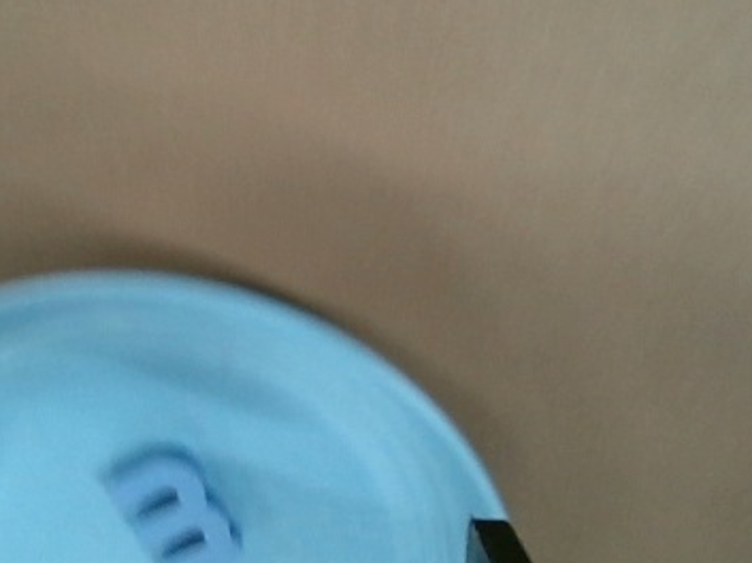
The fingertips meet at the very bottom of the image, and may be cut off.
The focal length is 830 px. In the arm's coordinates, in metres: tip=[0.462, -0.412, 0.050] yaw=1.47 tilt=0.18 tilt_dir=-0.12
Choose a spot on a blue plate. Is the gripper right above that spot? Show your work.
Blue plate: at (224, 504)
Going straight down, the gripper lands at: (236, 441)
Error right in the picture: about -0.004 m
Error up in the picture: about -0.018 m
Picture right, in the arm's axes = (cos(yaw), sin(yaw)) = (cos(1.47), sin(1.47)) = (0.101, 0.995)
Picture up, in the arm's axes = (-sin(yaw), cos(yaw)) = (-0.995, 0.101)
Move = error right * picture right + error up * picture up = -0.004 * (0.101, 0.995) + (-0.018) * (-0.995, 0.101) = (0.018, -0.006) m
Target = tip + move = (0.462, -0.412) + (0.018, -0.006) = (0.480, -0.418) m
Length of the move = sqrt(0.018^2 + (-0.006)^2) = 0.019 m
Lined up (within 0.02 m)? 0.019 < 0.02, so yes
